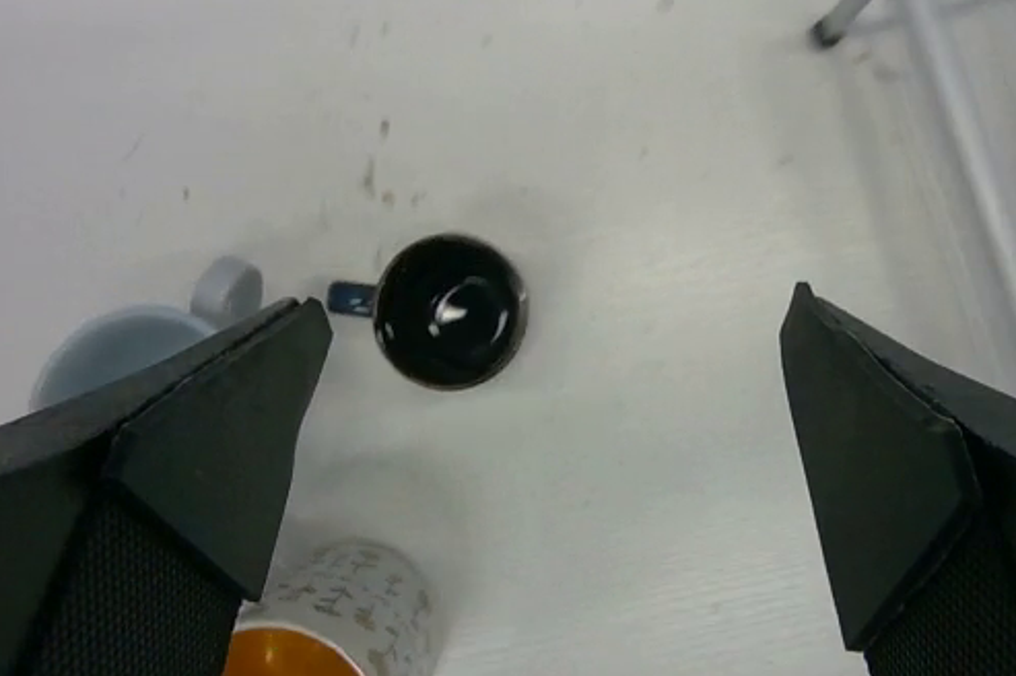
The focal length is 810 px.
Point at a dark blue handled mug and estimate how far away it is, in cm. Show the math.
Position in the image: (448, 301)
Edges: (391, 262), (508, 362)
Size in the image = sqrt((508 - 391)^2 + (362 - 262)^2) = 154 px
Actual size: about 6.3 cm
Depth = focal length * actual size / size in the image = 810 * 6.3 / 154 = 33.1 cm
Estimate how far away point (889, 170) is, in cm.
42.1
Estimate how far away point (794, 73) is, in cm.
42.8
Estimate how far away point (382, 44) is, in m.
0.43
